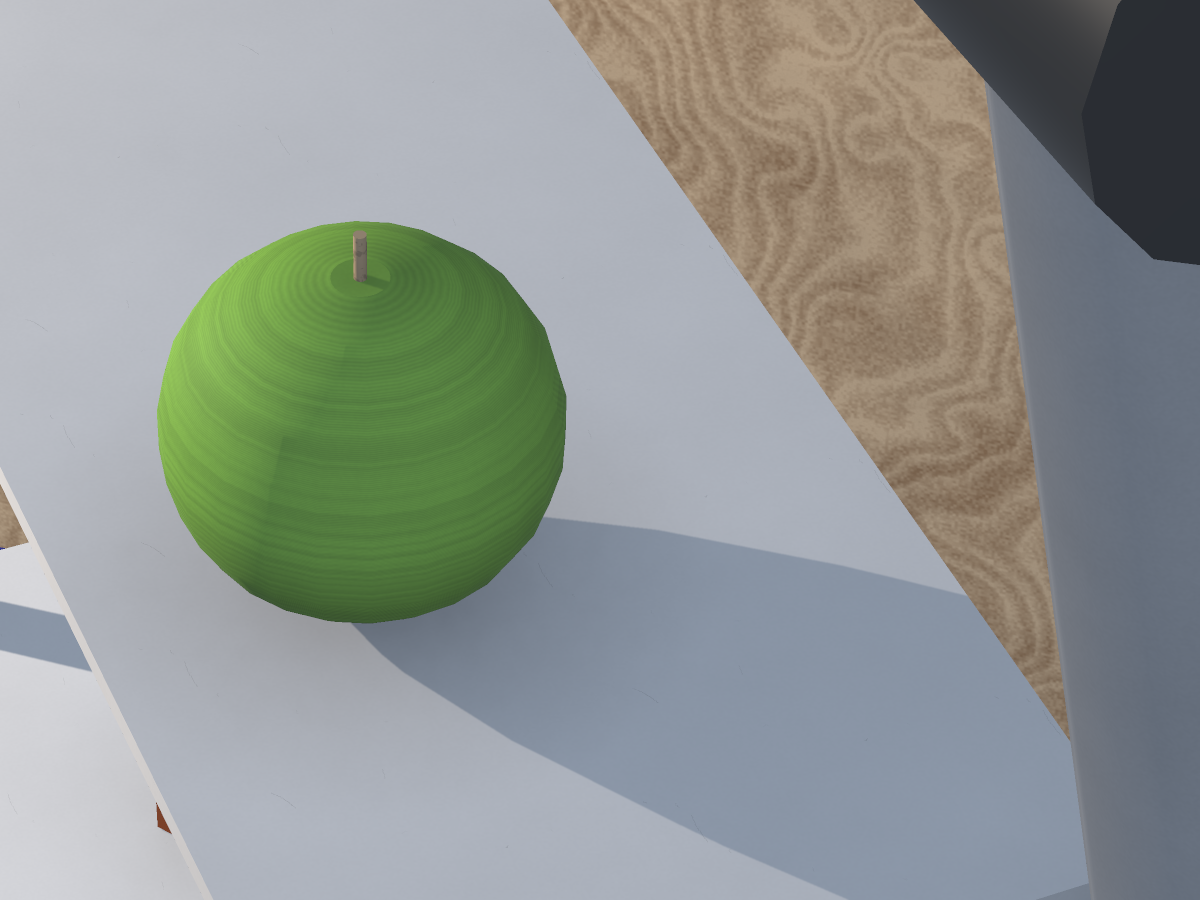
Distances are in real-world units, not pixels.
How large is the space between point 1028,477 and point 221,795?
89.9 cm

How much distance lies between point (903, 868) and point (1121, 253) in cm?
24.1

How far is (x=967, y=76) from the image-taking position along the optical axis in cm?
158.8

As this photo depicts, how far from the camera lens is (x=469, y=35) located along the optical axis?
3.307 feet

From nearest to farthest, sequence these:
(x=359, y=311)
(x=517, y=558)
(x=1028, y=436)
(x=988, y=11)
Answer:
(x=988, y=11) → (x=359, y=311) → (x=517, y=558) → (x=1028, y=436)

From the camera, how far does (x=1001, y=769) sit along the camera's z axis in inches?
33.16

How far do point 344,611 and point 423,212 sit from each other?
0.14 metres

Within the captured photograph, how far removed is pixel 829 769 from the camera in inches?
33.12

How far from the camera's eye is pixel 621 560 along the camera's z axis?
0.88 m

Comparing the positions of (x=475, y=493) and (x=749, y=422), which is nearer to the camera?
(x=475, y=493)

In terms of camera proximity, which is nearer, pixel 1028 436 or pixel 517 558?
pixel 517 558

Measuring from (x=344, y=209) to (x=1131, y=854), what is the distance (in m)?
0.31

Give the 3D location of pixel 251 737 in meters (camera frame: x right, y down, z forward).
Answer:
(-0.065, 0.054, 0.844)

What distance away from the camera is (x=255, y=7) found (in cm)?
101.4

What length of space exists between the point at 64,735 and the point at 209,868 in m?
0.28

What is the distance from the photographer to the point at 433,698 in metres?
0.85

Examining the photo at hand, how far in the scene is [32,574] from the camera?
3.711 feet

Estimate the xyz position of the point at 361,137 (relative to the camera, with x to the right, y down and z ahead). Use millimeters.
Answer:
(-52, -68, 980)

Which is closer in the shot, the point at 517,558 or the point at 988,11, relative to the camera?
the point at 988,11

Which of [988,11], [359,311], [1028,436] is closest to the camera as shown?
[988,11]

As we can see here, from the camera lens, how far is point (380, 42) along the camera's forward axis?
1005 millimetres

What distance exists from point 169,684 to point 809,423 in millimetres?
146

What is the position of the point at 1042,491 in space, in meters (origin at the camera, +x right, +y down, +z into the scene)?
(0.065, 0.006, 0.669)
